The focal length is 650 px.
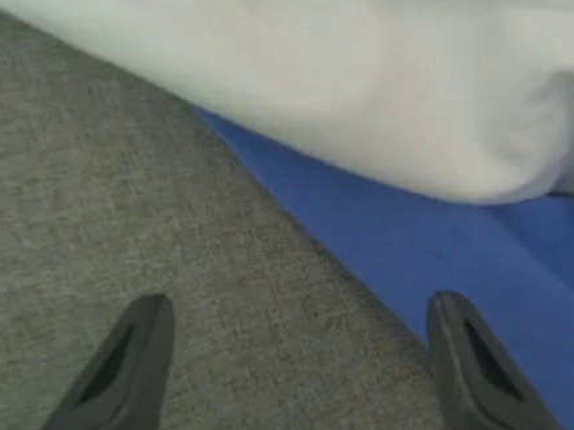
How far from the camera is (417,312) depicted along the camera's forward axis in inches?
4.70

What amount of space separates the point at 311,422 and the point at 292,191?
0.141ft

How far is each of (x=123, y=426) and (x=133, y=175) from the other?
0.182 feet

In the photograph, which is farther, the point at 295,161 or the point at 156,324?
the point at 295,161

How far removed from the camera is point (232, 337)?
0.116 meters

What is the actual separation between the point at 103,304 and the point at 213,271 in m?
0.020

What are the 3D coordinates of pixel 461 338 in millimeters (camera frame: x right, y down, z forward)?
(24, 17, 89)

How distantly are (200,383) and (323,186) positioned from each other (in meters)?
0.043

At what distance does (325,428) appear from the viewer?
0.376ft

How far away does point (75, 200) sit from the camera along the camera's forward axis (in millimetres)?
119

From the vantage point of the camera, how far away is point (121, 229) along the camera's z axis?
0.119m

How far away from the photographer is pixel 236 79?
0.106m

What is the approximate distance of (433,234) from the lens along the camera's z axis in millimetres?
121

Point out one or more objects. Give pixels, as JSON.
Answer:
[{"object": "garment", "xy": [541, 28]}]

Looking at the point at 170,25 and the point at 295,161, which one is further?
the point at 295,161

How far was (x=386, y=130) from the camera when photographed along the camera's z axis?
108mm

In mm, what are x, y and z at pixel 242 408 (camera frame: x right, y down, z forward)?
(-8, 34, 112)
